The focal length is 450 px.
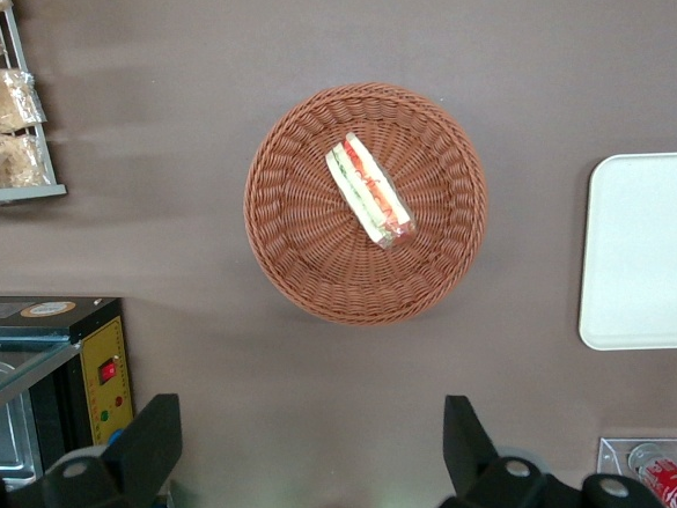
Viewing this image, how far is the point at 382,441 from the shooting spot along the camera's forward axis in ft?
2.201

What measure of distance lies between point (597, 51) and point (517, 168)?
0.165 metres

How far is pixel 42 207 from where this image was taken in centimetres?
62.3

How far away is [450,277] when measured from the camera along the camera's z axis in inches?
21.79

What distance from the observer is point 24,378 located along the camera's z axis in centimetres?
45.6

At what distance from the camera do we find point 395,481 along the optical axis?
68.4 cm

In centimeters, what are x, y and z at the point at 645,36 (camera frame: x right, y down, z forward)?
(37.1, -26.3, 53.4)

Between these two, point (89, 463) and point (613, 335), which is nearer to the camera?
point (89, 463)

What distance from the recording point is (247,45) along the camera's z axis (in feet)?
1.850

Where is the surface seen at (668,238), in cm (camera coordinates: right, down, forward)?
(43.7, -2.0, 58.1)

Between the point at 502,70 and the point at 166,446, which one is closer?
the point at 166,446

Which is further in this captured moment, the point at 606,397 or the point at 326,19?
the point at 606,397

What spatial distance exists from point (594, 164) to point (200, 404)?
2.113ft

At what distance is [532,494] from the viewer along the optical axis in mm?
94

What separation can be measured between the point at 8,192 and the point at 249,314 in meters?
0.328

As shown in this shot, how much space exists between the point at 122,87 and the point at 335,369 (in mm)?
475

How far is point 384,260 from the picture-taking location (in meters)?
0.597

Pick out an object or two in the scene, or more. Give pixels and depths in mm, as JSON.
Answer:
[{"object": "red switch", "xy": [110, 369], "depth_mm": 608}, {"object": "cream tray", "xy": [653, 252], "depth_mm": 585}, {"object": "round reddish-brown basket", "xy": [279, 247], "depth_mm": 588}, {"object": "sandwich", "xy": [372, 192], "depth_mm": 490}]
